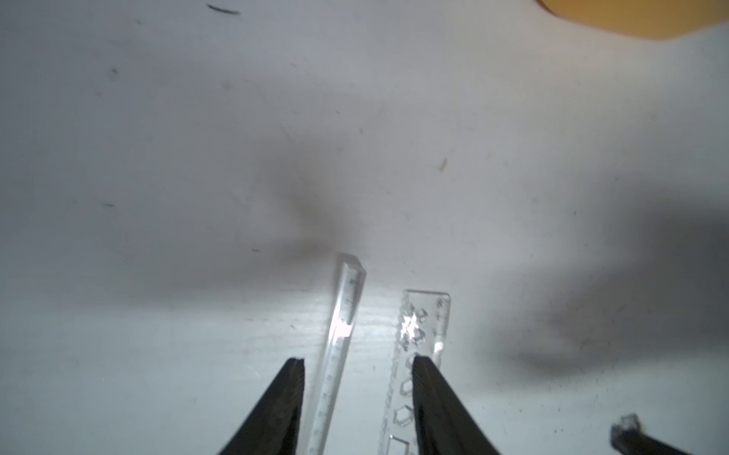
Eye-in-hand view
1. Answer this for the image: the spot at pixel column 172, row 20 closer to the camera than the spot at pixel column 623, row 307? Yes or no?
yes
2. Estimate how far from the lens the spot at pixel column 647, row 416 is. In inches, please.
8.9 inches
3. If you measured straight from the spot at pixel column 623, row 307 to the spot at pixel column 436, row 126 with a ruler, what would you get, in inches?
8.1 inches
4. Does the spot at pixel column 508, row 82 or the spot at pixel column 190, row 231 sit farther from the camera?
the spot at pixel column 508, row 82
